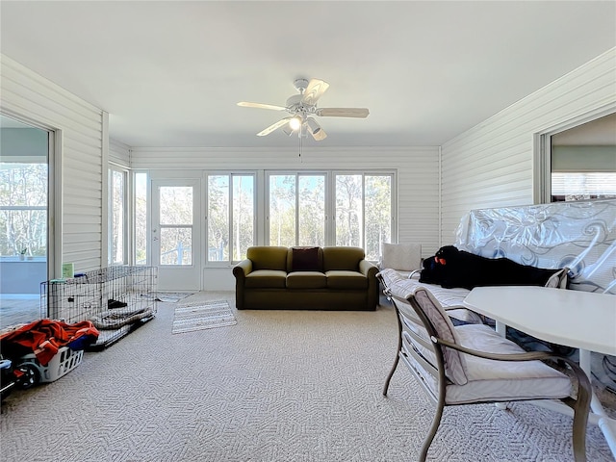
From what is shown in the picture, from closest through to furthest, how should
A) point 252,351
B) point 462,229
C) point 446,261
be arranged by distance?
point 252,351 → point 446,261 → point 462,229

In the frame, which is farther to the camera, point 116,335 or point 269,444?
point 116,335

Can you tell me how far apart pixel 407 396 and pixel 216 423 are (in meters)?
1.28

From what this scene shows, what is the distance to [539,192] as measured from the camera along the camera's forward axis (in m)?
3.10

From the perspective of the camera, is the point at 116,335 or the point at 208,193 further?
the point at 208,193

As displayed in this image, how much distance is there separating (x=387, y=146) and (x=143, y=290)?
5.11 m

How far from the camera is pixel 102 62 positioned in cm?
246

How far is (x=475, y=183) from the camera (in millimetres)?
4129

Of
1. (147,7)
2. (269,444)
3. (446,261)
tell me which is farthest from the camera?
(446,261)

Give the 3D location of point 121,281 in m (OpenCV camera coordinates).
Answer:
(-3.03, 0.82, 4.55)

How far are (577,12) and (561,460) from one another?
267 centimetres

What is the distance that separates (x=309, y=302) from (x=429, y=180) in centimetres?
318

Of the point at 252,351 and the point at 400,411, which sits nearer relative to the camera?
the point at 400,411

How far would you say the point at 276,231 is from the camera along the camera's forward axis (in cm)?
521

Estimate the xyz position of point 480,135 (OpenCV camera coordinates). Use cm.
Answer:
(245, -136, 397)

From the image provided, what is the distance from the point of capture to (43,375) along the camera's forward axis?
208cm

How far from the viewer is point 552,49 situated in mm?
2227

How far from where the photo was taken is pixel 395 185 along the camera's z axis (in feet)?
17.0

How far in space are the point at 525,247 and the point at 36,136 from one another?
224 inches

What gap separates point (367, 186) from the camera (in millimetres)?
5215

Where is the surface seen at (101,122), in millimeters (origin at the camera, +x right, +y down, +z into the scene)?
(-2660, -1395, 3605)

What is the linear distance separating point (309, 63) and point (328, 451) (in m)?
2.79

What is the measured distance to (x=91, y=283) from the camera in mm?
3143
